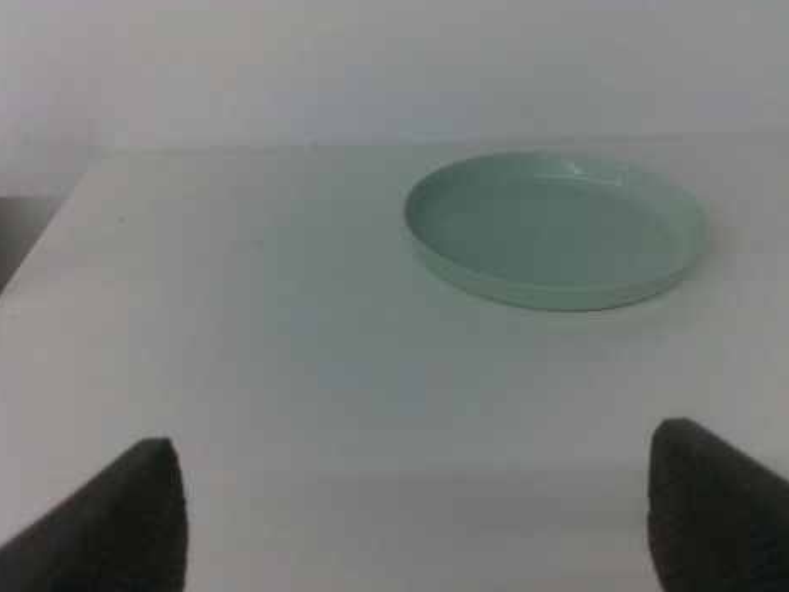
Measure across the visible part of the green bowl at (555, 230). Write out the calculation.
True span ≈ 18.4 cm
Edge pixels: (411, 230), (708, 230)
Apparent span = 708 - 411 = 297 px
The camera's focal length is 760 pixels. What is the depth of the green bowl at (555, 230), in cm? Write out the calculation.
Depth = focal length · true span / apparent span = 760 · 18.4 / 297 = 47.1 cm
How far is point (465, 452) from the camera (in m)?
0.33
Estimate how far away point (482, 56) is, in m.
0.60
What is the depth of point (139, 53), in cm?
58.6
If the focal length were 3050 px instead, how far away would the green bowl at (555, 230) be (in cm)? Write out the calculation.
Depth = focal length · true span / apparent span = 3050 · 18.4 / 297 = 189.0 cm
